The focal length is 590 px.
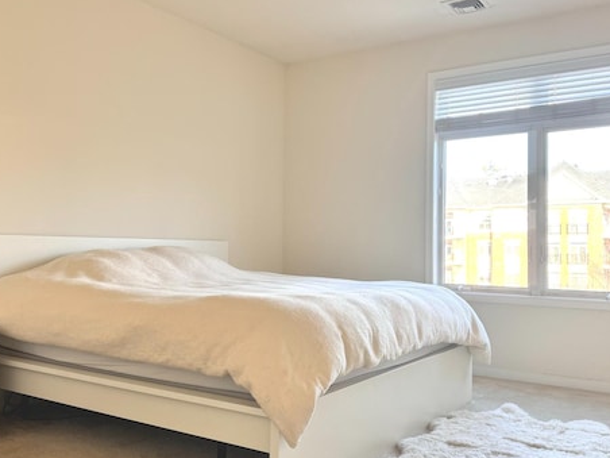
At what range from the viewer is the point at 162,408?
2291 mm

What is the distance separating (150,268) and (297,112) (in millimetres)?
2315

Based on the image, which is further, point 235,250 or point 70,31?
point 235,250

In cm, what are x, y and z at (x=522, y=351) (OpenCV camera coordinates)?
(148, 84, 397)

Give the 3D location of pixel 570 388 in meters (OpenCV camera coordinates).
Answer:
(1.71, 1.03, 3.75)

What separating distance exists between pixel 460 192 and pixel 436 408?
1.91 metres

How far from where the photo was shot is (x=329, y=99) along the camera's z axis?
4.91 meters

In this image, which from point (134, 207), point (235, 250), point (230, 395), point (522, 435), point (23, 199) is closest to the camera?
point (230, 395)

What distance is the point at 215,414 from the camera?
213 cm

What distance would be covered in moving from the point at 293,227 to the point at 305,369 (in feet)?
10.4

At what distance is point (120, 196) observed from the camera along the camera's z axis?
3763 millimetres

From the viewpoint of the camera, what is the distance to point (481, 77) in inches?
166

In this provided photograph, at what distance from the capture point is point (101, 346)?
94.6 inches

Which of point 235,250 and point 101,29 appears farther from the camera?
point 235,250

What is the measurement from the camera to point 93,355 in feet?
8.20

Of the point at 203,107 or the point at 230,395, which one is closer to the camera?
the point at 230,395

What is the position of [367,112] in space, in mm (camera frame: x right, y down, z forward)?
(505, -931, 4725)

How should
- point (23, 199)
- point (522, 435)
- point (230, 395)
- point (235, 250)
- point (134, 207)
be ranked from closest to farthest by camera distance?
point (230, 395)
point (522, 435)
point (23, 199)
point (134, 207)
point (235, 250)

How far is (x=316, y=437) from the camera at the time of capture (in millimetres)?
2079

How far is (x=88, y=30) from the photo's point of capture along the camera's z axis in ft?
11.8

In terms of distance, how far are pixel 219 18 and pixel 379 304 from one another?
2.64 metres

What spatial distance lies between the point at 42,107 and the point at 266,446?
2.36 metres

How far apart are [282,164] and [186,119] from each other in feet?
3.77
